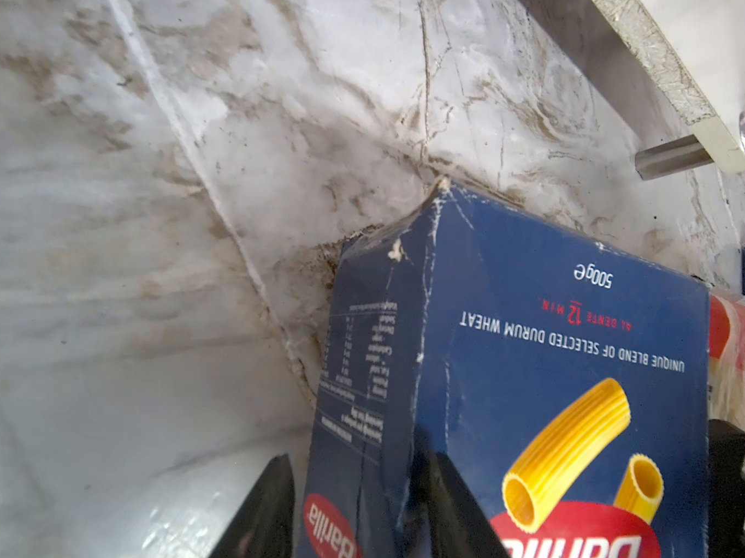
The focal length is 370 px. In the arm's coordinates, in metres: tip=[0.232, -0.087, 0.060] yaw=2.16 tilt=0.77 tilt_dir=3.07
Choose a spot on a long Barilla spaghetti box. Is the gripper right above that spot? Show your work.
Long Barilla spaghetti box: pixel (519, 345)
Going straight down, the gripper lands at: (282, 426)
Gap right in the picture ≈ 0.049 m
Gap up in the picture ≈ 0.031 m
Picture right, in the arm's axes = (cos(yaw), sin(yaw)) = (cos(2.16), sin(2.16)) = (-0.556, 0.831)
Picture up, in the arm's axes = (-sin(yaw), cos(yaw)) = (-0.831, -0.556)
Move = gap right × picture right + gap up × picture up = 0.049 × (-0.556, 0.831) + 0.031 × (-0.831, -0.556) = (-0.053, 0.023) m
New position = tip + move = (0.232, -0.087) + (-0.053, 0.023) = (0.179, -0.064) m
Length of the move = √((-0.053)² + 0.023²) = 0.058 m
Lined up (within 0.02 m)? 0.058 ≥ 0.02, so no
